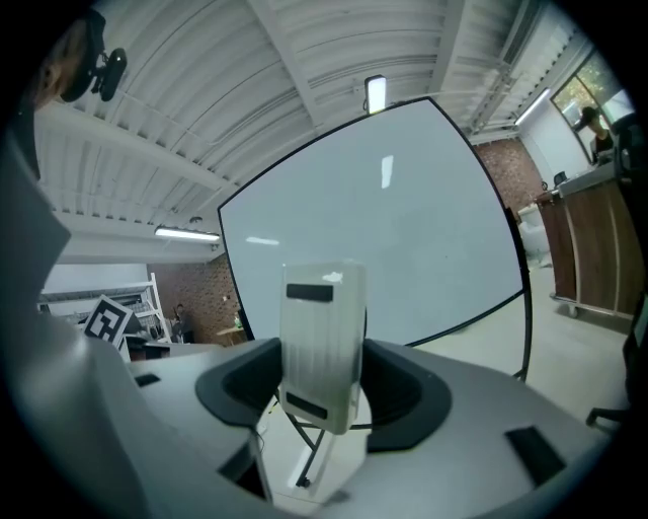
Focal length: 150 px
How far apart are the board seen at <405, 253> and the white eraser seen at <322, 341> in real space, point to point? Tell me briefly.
Just about 19.6 inches.
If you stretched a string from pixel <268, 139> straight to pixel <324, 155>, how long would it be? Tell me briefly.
Best guess: 64.5 inches.
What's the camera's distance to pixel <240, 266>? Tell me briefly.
27.3 inches from the camera.
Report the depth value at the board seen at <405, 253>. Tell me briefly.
19.3 inches from the camera.
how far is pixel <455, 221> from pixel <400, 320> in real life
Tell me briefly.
15.9 inches or so.
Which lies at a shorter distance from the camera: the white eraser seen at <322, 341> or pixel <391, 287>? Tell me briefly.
The closer one is the white eraser seen at <322, 341>.
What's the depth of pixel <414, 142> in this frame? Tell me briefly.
I'd estimate 18.1 inches.
